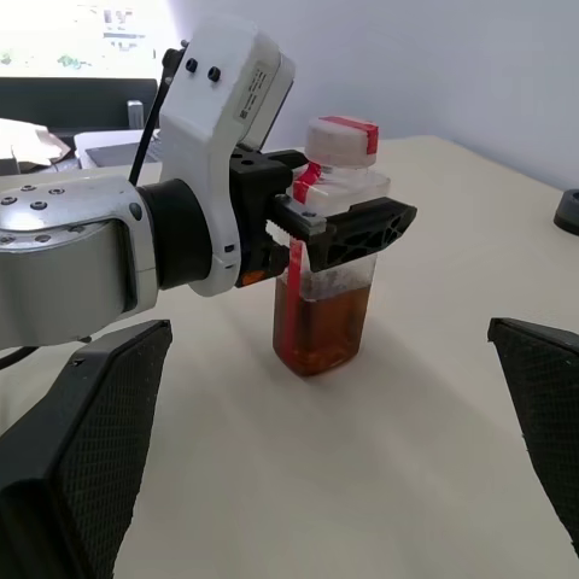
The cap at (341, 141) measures 3.5 cm across.
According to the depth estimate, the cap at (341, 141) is 24.1 cm from the camera.
